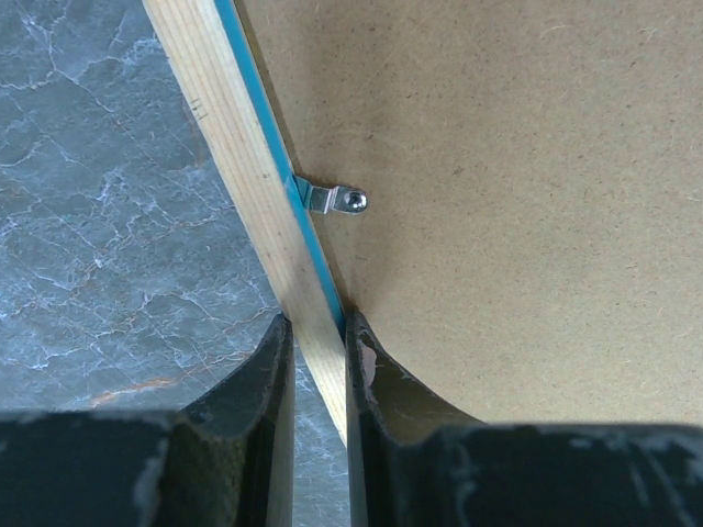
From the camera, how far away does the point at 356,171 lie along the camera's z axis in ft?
0.406

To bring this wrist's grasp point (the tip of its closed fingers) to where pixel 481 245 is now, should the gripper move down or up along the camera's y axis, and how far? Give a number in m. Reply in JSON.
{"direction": "up", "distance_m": 0.024}

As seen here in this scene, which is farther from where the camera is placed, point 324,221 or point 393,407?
point 324,221

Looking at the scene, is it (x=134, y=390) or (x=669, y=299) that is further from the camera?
(x=134, y=390)

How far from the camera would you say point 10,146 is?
13.6cm

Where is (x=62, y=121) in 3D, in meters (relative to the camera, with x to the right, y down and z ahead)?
(-0.081, -0.040, 0.129)

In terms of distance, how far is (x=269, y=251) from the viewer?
5.49 inches

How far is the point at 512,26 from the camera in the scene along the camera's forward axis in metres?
0.100

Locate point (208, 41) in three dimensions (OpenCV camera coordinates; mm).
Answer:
(-32, -50, 105)

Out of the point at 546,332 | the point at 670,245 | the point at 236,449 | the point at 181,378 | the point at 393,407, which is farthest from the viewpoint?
the point at 181,378

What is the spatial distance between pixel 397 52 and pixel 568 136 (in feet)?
0.145

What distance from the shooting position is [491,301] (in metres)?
0.147

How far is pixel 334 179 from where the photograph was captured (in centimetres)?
12.6

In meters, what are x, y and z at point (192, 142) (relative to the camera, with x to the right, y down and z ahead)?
(-0.044, -0.033, 0.129)

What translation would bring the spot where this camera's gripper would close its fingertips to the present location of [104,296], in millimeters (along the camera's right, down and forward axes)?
(-82, -7, 22)

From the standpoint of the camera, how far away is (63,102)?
0.411 ft

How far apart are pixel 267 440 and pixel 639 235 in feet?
0.368

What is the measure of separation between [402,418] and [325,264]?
0.254ft

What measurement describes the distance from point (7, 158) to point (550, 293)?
0.168 m

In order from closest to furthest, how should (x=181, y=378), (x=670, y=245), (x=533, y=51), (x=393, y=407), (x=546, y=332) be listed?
(x=393, y=407)
(x=533, y=51)
(x=670, y=245)
(x=546, y=332)
(x=181, y=378)

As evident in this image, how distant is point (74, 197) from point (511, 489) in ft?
0.504

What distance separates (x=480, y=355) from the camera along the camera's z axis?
6.38 inches

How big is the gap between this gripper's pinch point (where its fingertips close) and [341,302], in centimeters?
1.0

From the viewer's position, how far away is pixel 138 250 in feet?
0.509

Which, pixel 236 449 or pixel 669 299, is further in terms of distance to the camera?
pixel 669 299

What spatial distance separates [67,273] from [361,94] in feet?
0.414

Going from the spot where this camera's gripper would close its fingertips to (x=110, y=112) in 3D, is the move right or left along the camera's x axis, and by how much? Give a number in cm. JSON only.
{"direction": "left", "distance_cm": 5.6}
